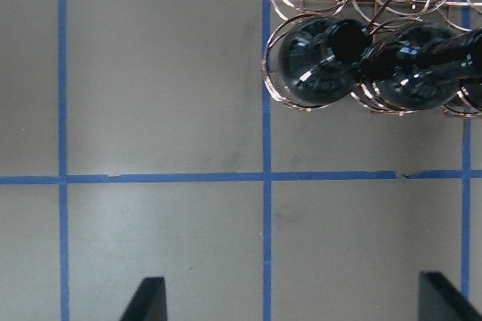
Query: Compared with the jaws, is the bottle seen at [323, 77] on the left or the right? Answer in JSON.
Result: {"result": "right"}
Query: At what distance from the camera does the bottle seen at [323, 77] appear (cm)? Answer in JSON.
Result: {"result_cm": 31.0}
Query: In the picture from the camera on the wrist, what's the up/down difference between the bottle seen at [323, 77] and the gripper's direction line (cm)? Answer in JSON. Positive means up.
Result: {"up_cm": 8.4}
